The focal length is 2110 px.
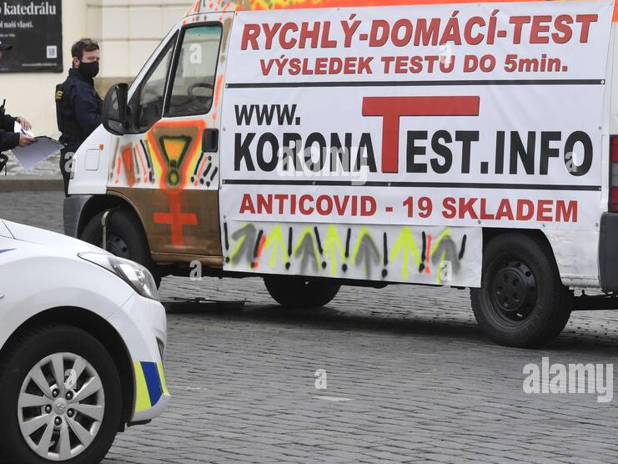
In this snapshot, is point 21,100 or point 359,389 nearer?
point 359,389

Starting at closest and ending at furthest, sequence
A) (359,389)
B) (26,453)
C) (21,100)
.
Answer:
(26,453) < (359,389) < (21,100)

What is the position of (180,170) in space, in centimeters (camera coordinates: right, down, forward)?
(-89, -42, 1454)

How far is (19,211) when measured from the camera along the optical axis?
21924 millimetres

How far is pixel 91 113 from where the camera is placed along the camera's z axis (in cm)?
1612

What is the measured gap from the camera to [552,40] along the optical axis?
12.5 metres

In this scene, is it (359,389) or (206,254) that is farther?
(206,254)

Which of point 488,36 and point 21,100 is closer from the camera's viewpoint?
point 488,36

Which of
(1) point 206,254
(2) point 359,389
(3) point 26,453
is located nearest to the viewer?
(3) point 26,453

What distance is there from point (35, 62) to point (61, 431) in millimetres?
21668

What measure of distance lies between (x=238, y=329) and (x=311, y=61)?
1829 mm

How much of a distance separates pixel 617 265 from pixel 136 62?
61.0ft

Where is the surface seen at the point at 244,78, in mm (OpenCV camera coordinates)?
(-430, -1030, 14107)

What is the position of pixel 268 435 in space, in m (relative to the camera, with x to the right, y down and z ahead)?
(-0.19, 0.94, 9.78)

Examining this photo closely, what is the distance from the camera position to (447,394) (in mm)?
11103

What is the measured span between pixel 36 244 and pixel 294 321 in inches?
237

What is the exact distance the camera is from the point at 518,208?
12.8 metres

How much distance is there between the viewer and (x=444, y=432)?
9901 millimetres

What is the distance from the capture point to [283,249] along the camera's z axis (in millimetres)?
13965

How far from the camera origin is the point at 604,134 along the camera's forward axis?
40.1 ft

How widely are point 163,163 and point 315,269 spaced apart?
1531 mm

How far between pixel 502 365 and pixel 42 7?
1843 centimetres

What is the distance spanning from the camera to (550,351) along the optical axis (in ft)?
42.1
